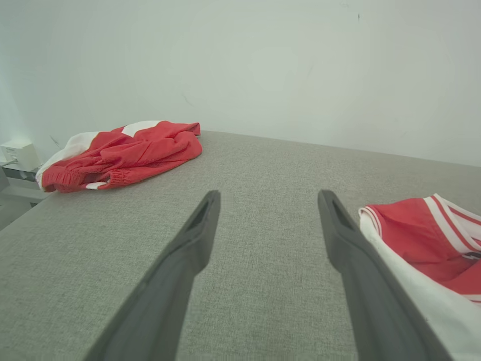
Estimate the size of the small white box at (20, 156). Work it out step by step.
Actual span ≈ 9.6 cm
Edge pixels: (15, 141), (26, 171)
Span in pixels = √((26 − 15)² + (171 − 141)²) = 32 px
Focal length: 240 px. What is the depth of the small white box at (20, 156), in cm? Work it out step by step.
Depth = focal length × actual span ÷ span in pixels = 240 × 9.6 ÷ 32 = 72.0 cm
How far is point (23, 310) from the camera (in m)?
0.176
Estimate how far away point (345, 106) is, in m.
0.594
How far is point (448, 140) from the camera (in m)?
0.608
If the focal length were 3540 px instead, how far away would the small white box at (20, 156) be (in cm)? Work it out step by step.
Depth = focal length × actual span ÷ span in pixels = 3540 × 9.6 ÷ 32 = 1062.0 cm
